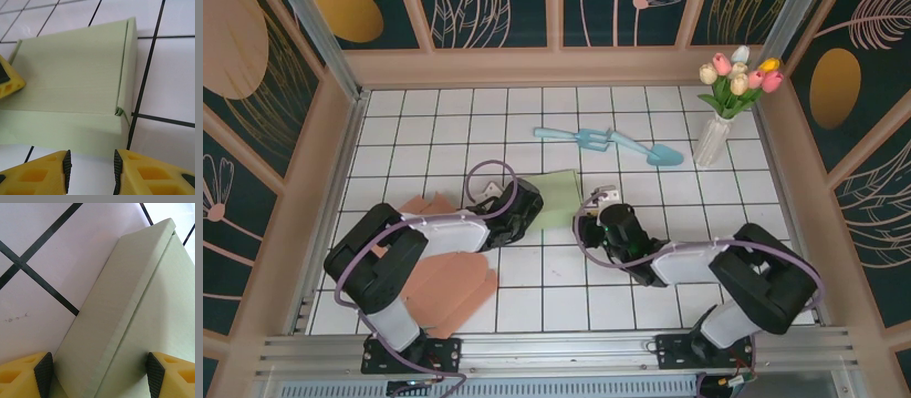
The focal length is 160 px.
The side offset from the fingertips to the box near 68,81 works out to 2.1 centimeters to the left.
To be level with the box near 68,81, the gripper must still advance 7.6 centimeters.
